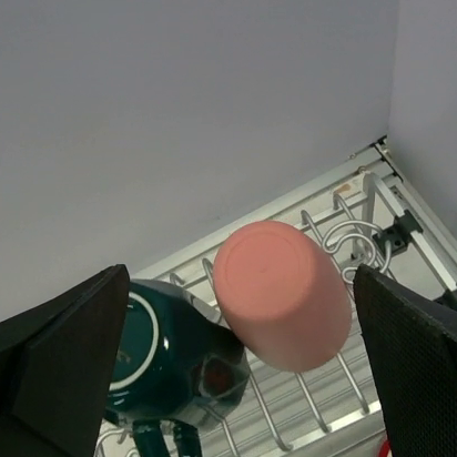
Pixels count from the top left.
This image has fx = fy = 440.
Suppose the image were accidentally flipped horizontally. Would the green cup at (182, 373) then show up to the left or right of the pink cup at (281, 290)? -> Right.
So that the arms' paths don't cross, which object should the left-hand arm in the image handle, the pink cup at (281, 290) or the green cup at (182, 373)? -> The green cup.
